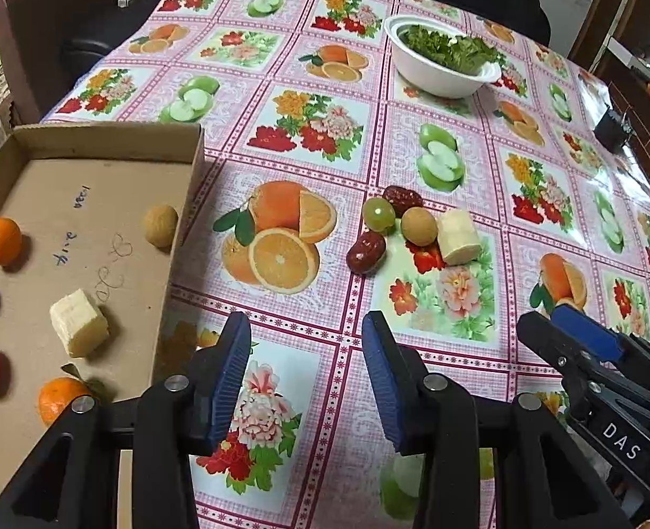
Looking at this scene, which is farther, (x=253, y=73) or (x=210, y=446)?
(x=253, y=73)

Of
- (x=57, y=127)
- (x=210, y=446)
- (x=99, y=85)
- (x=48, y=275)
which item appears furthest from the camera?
(x=99, y=85)

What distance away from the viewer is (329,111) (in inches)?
11.34

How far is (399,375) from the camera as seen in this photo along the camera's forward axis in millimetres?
85

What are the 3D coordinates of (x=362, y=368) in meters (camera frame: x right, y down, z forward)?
(0.023, 0.062, 0.188)

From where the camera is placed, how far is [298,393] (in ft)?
0.576

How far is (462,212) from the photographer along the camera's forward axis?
21.9 cm

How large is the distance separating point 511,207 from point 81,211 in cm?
36.7

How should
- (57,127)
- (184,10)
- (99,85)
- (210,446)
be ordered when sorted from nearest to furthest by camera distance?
(210,446), (57,127), (99,85), (184,10)

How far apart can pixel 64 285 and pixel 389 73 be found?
0.393 m

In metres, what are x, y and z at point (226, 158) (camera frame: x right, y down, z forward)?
(-0.080, -0.085, 0.248)

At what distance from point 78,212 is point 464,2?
1.539 metres

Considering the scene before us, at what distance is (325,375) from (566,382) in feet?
0.437

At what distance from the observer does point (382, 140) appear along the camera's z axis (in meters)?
0.279

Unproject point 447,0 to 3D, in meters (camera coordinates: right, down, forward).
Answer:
(0.543, -1.083, 0.972)

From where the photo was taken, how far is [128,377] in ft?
0.510

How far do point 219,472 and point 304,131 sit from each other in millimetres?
266

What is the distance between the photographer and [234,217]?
0.731 ft

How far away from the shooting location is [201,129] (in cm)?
21.1

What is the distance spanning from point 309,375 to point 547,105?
51.4 centimetres

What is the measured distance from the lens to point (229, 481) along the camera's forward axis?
0.473 feet

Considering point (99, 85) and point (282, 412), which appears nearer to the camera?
point (282, 412)

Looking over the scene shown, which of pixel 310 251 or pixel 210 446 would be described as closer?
pixel 210 446
